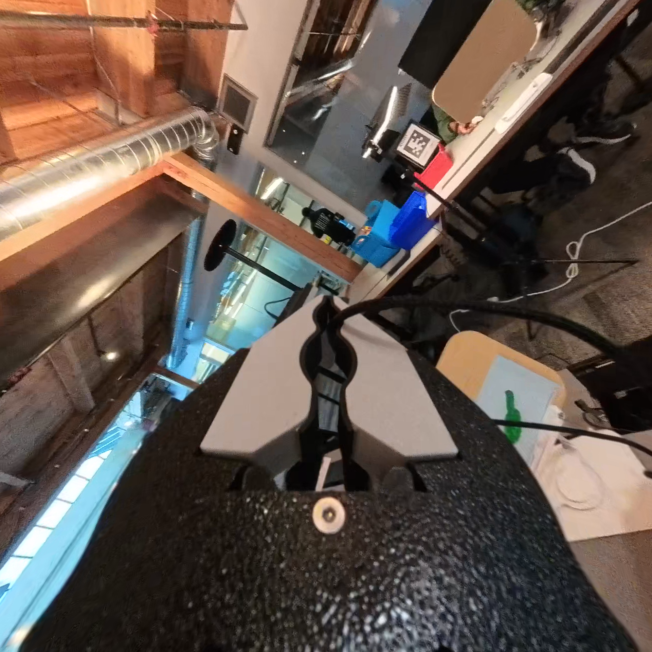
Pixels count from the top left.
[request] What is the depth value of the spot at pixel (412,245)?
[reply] About 1.84 metres.
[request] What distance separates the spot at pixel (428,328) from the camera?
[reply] I'd estimate 2.60 metres.
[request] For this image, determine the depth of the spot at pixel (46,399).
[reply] It's 3.86 metres away.
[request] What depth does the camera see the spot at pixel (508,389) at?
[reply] 0.51 metres or so.
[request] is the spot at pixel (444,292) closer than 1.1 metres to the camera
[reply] No.
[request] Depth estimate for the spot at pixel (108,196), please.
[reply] Roughly 2.14 metres from the viewpoint.
